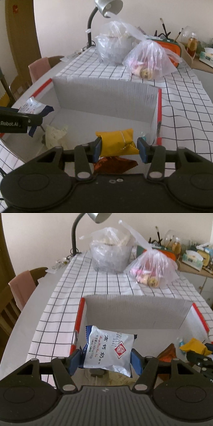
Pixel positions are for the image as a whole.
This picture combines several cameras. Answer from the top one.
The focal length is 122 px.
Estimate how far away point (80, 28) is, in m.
0.740
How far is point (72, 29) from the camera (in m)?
0.748
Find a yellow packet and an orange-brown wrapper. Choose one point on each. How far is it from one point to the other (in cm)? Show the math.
Yellow packet: pixel (117, 142), depth ≈ 12.9 cm
Orange-brown wrapper: pixel (115, 165), depth ≈ 17.1 cm
Gap in the image plane ≈ 4.8 cm
Depth gap = 17.1 - 12.9 = 4.2 cm
Total distance = √(gap in the image plane² + depth gap²) = √(4.8² + 4.2²) = 6.4 cm
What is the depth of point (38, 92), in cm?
23.2
